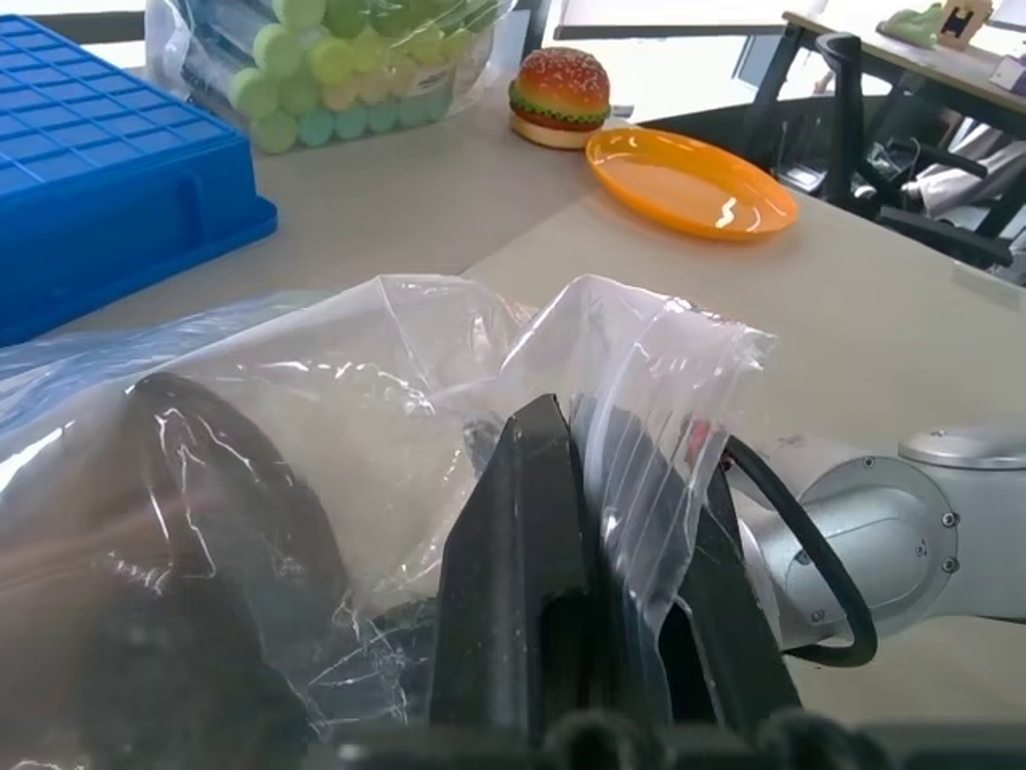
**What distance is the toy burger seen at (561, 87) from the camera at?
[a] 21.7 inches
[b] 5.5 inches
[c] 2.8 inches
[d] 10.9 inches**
[a] 21.7 inches

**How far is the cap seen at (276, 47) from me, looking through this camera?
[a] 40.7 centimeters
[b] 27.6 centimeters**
[a] 40.7 centimeters

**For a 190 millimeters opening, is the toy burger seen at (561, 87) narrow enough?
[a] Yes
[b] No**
[a] Yes

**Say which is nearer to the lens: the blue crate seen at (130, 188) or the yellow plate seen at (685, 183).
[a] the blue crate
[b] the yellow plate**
[a] the blue crate

